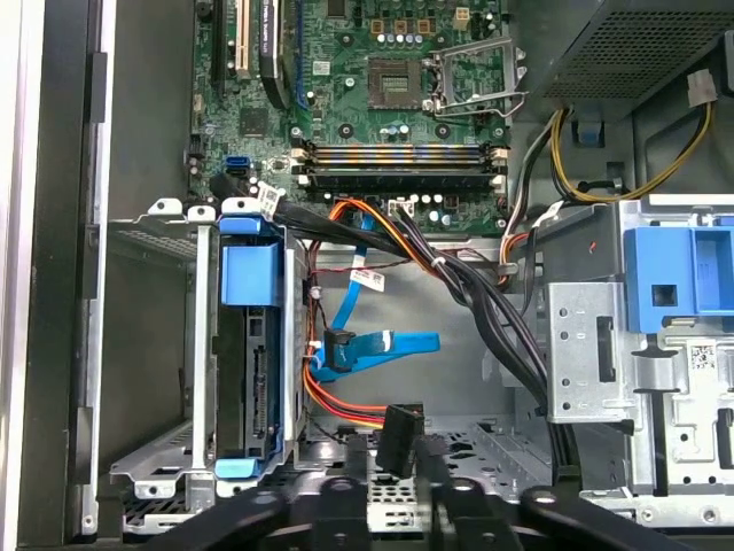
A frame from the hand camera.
Point to the disk.
255,389
point 656,260 further than 0.26 m from cam
Write 1 for yes and 0 for no.
0
Find a plug and give the pixel.
398,425
